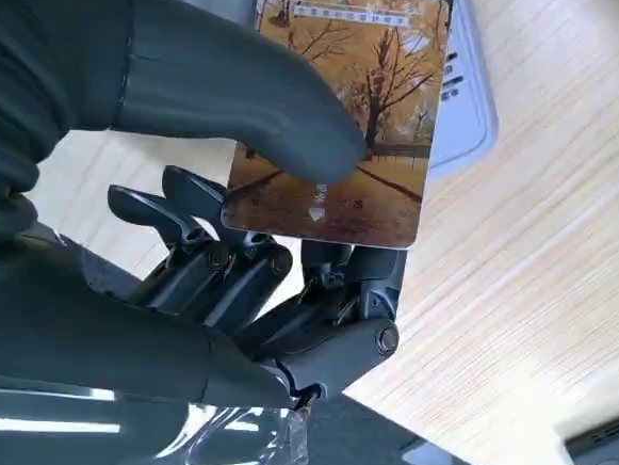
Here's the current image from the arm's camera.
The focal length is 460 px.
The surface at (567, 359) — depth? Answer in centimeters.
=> approximately 27.1 centimeters
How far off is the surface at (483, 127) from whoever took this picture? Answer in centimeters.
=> approximately 18.8 centimeters
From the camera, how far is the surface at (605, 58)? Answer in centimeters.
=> approximately 17.9 centimeters
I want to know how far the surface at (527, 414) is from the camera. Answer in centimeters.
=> approximately 29.7 centimeters
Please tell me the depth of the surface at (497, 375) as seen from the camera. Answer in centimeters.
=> approximately 27.6 centimeters
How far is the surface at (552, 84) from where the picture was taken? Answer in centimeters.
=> approximately 18.4 centimeters
